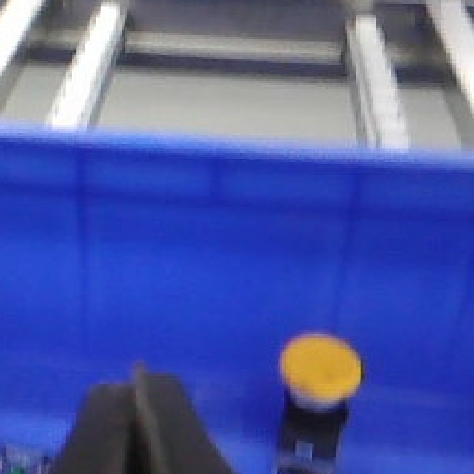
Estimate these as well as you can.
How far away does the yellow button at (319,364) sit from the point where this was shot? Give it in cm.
43.5
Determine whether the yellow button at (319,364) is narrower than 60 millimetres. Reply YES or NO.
YES
